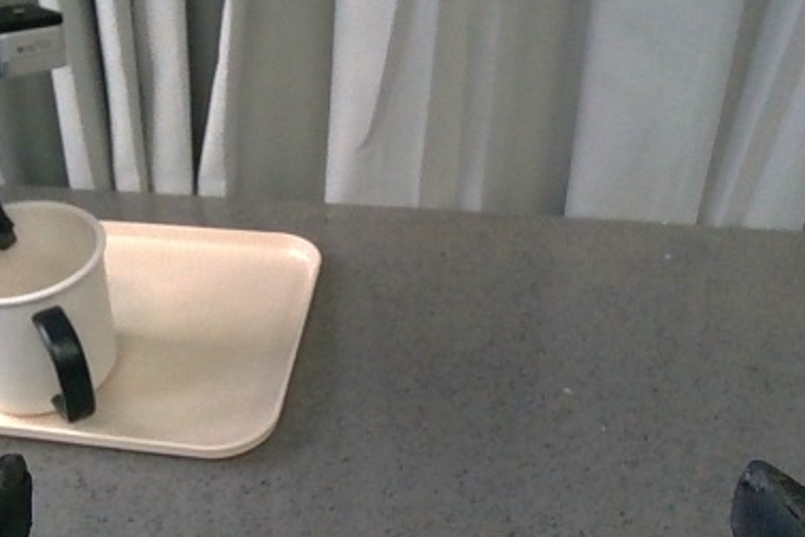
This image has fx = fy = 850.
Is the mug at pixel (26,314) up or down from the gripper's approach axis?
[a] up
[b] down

b

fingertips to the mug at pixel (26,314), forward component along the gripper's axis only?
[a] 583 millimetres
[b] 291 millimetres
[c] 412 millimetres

b

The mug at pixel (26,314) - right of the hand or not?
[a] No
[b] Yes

a

